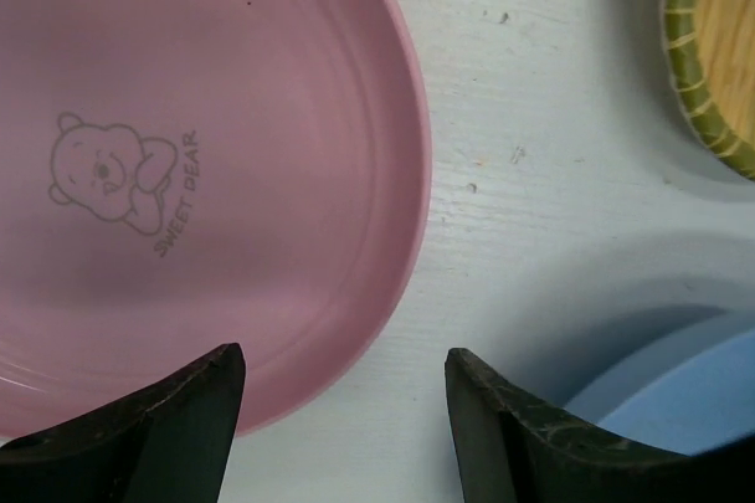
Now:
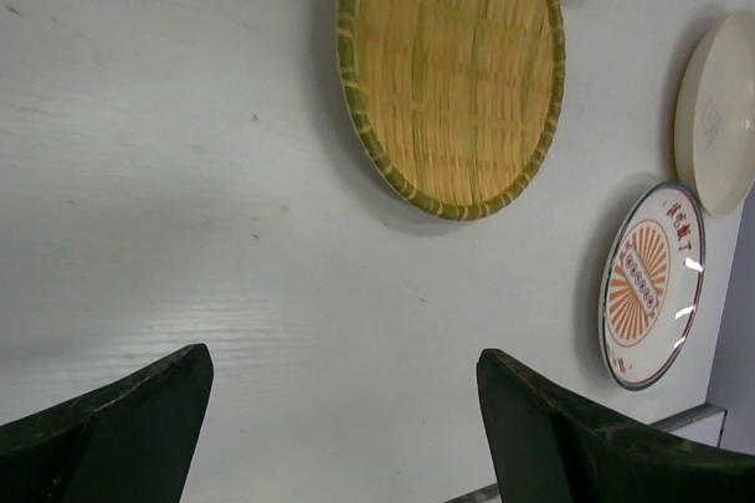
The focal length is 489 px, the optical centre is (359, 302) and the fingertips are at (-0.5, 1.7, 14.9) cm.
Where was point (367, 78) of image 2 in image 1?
out of view
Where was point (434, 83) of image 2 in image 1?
out of view
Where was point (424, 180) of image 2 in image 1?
out of view
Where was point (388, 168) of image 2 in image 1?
[701, 107]
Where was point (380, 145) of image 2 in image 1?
[701, 71]
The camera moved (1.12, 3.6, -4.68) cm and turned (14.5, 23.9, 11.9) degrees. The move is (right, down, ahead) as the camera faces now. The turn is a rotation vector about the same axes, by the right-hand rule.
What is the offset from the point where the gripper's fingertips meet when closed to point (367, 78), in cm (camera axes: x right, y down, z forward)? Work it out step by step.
Match in image 1: out of view, so can't triangulate
Estimated depth ≈ 24.2 cm
Right of the camera = (x - centre x) × depth / focal length = (367 - 359) × 24.2 / 489 = 0.4 cm
Down from the camera = (y - centre y) × depth / focal length = (78 - 302) × 24.2 / 489 = -11.1 cm
Offset = (right, down, depth) - fingertips = (0.4, -11.1, 24.2) - (-0.5, 1.7, 14.9) = (0.9, -12.8, 9.3) cm
Between the fingers? no
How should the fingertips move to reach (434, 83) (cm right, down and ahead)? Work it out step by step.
Match in image 1: out of view, so can't triangulate
Estimated depth ≈ 27.6 cm
Right of the camera = (x - centre x) × depth / focal length = (434 - 359) × 27.6 / 489 = 4.2 cm
Down from the camera = (y - centre y) × depth / focal length = (83 - 302) × 27.6 / 489 = -12.4 cm
Offset = (right, down, depth) - fingertips = (4.2, -12.4, 27.6) - (-0.5, 1.7, 14.9) = (4.7, -14.1, 12.7) cm
Between the fingers? no
